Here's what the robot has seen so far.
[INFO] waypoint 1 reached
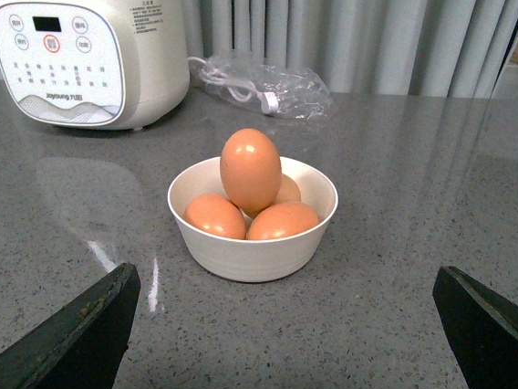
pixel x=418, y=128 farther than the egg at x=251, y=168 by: 10.8 inches.
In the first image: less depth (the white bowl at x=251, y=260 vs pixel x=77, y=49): The white bowl at x=251, y=260.
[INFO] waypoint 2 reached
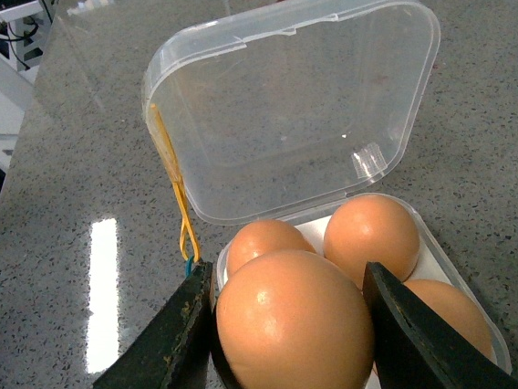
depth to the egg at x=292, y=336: 3.0 inches.
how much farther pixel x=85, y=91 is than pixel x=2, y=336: 6.7 inches.
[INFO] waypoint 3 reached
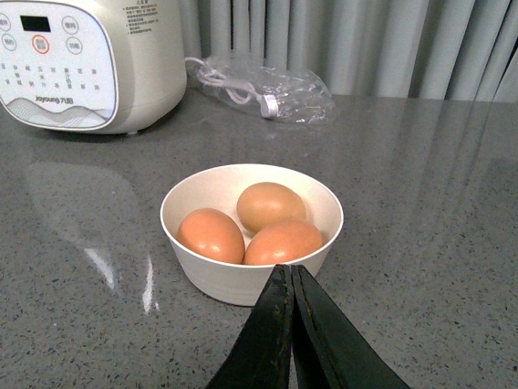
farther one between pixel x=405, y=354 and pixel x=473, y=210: Pixel x=473, y=210.
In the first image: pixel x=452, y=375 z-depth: 7.5 inches.
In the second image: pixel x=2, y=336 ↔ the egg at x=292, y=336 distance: 8.3 inches.
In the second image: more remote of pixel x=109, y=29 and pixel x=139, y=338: Pixel x=109, y=29.
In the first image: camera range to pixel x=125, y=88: 15.7 inches.
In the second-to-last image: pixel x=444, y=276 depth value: 6.1 inches.
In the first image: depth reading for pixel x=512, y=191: 14.2 inches.
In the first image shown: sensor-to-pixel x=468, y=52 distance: 24.0 inches.
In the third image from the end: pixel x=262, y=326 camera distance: 8.4 inches.
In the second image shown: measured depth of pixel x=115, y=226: 9.7 inches.
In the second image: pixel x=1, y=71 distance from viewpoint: 39.3 inches.
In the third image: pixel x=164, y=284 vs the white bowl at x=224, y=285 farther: Pixel x=164, y=284.
